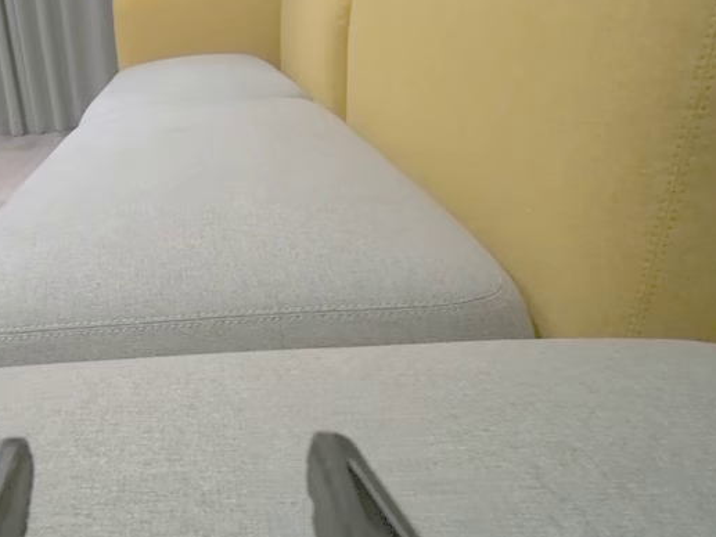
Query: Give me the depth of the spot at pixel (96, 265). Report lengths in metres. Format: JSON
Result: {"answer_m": 0.589}
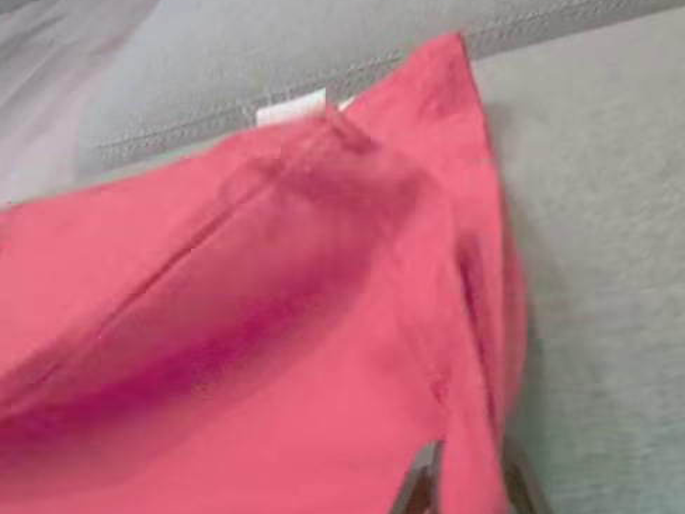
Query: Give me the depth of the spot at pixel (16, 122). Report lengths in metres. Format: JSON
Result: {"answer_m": 2.029}
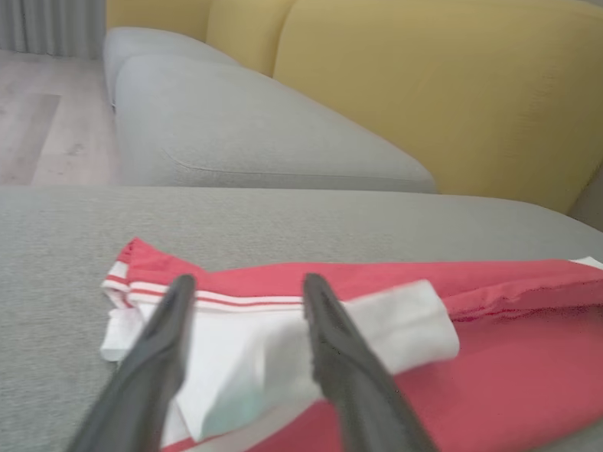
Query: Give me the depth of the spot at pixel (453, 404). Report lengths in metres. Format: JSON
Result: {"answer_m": 0.189}
